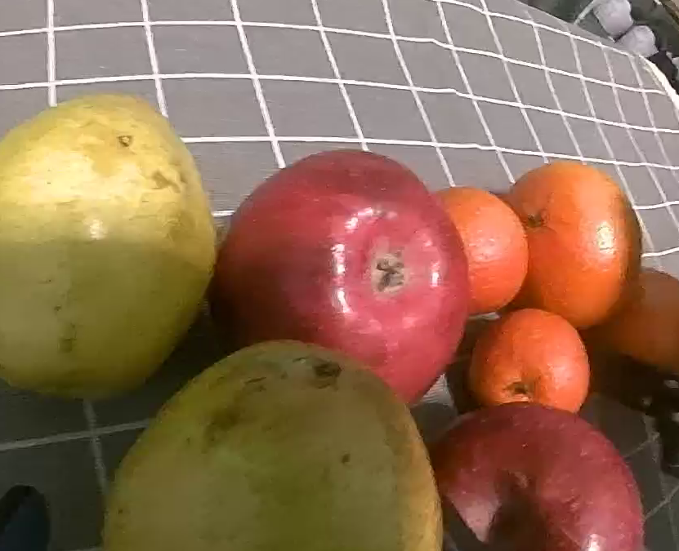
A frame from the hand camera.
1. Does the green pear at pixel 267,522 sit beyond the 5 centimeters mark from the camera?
Yes.
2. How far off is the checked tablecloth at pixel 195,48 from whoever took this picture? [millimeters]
190 millimeters.
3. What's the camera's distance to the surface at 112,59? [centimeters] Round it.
17 centimeters.
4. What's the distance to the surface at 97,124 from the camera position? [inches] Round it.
4 inches.
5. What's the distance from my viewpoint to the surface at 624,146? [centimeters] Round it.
31 centimeters.
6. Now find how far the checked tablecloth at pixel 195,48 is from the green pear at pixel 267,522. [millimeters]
189 millimeters.
